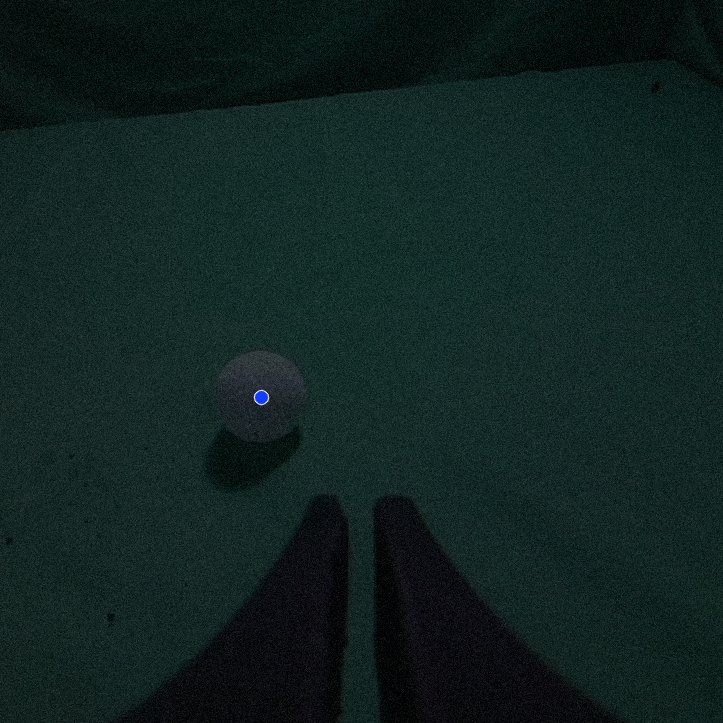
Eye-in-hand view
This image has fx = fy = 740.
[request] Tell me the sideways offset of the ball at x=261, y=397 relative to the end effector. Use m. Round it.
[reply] Left by 0.04 metres.
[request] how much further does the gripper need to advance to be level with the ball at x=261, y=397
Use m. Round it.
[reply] Approximately 0.17 metres.
